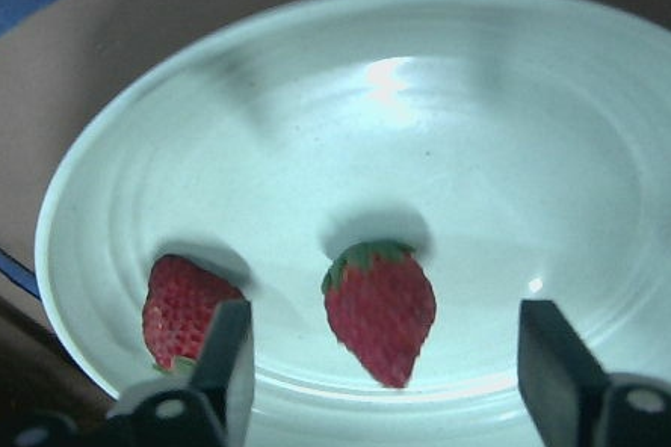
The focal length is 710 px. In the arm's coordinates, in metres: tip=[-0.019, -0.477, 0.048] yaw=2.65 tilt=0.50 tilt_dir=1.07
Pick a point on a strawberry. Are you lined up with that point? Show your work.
Strawberry: at (380, 301)
Spot straight below the gripper: (381, 203)
Error right in the image ≈ -0.001 m
Error up in the image ≈ -0.024 m
Image right, in the arm's axes = (cos(yaw), sin(yaw)) = (cos(2.65), sin(2.65)) = (-0.882, 0.472)
Image up, in the arm's axes = (-sin(yaw), cos(yaw)) = (-0.472, -0.882)
Move = error right × image right + error up × image up = -0.001 × (-0.882, 0.472) + (-0.024) × (-0.472, -0.882) = (0.012, 0.021) m
Goal = tip + move = (-0.019, -0.477) + (0.012, 0.021) = (-0.007, -0.456) m
Distance to move = √(0.012² + 0.021²) = 0.024 m
Lined up (within 0.02 m)? 0.024 ≥ 0.02, so no
